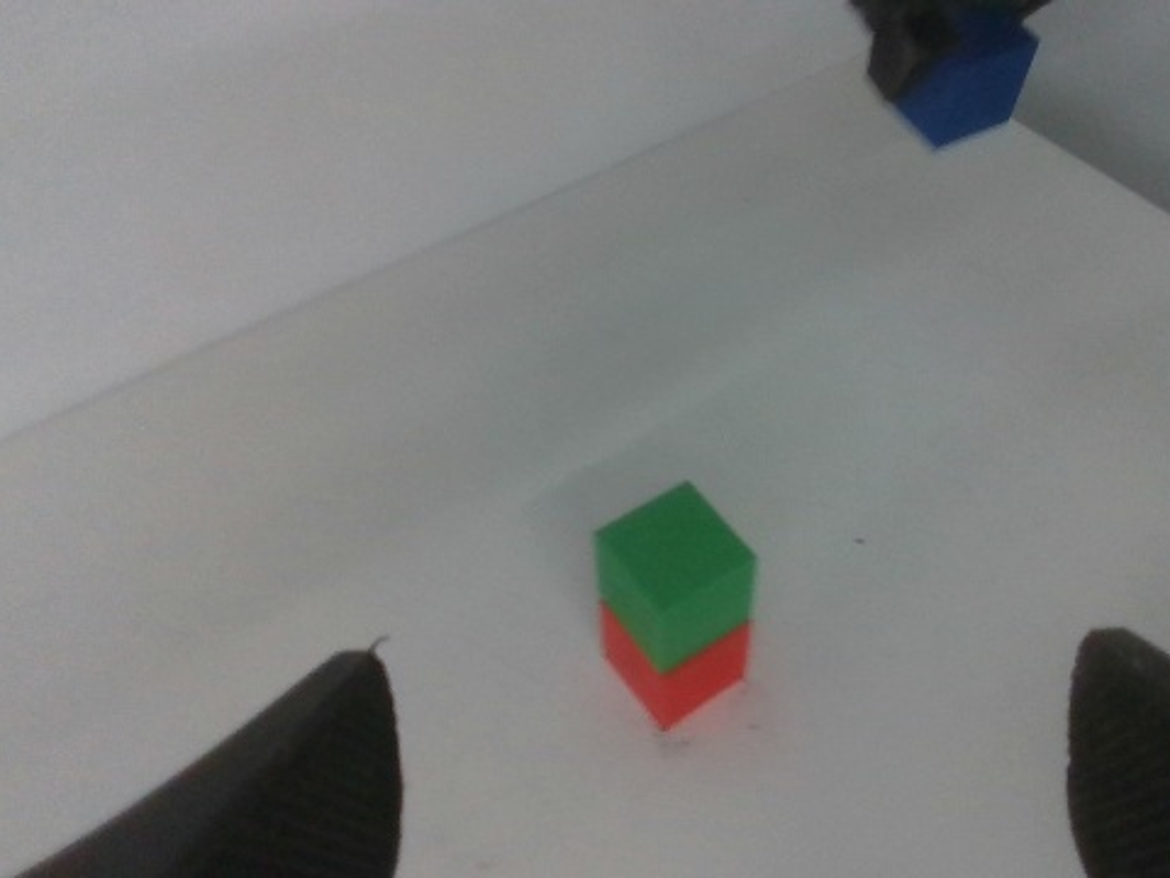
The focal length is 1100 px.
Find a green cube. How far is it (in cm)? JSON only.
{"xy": [673, 559], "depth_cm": 45.4}
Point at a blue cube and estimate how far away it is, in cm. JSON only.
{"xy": [959, 113], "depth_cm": 51.3}
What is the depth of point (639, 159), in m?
0.815
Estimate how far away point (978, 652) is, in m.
0.552
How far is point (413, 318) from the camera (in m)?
0.709
